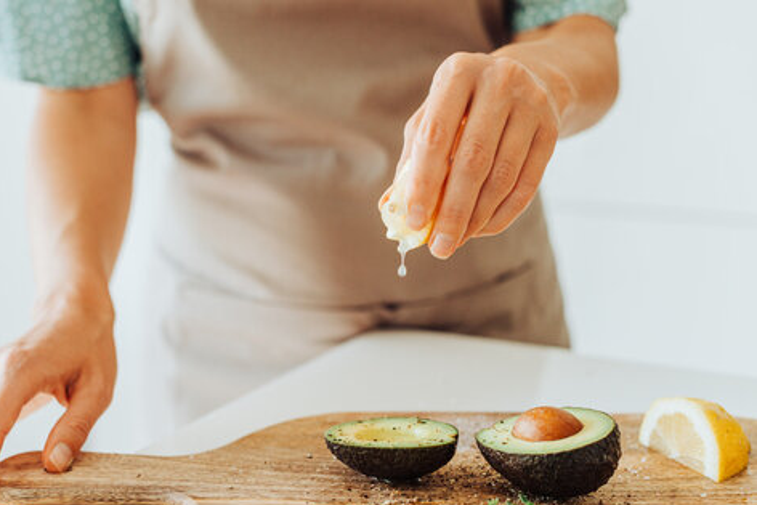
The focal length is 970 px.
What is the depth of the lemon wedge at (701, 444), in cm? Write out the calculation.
Opposite edges: (646, 411), (748, 463)
Actual span ≈ 12.2 cm
Span in pixels = √((748 - 646)² + (463 - 411)²) = 114 px
Depth = focal length × actual span / span in pixels = 970 × 12.2 / 114 = 103.8 cm
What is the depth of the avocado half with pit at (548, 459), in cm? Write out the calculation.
Opposite edges: (481, 455), (621, 433)
Actual span ≈ 13.6 cm
Span in pixels = √((621 - 481)² + (455 - 433)²) = 142 px
Depth = focal length × actual span / span in pixels = 970 × 13.6 / 142 = 92.9 cm
